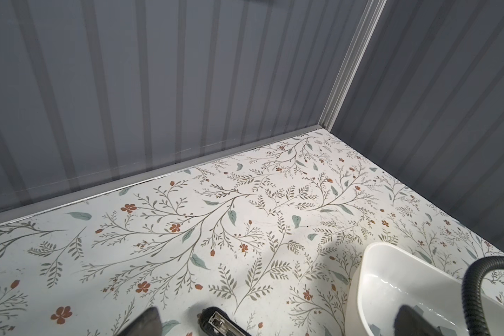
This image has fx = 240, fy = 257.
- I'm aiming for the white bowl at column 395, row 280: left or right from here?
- right
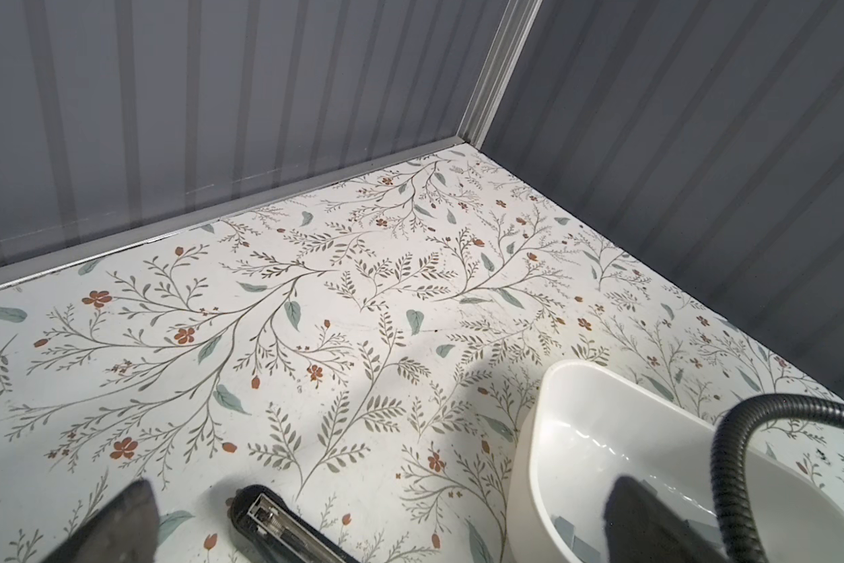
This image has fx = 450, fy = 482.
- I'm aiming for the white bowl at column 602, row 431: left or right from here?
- right
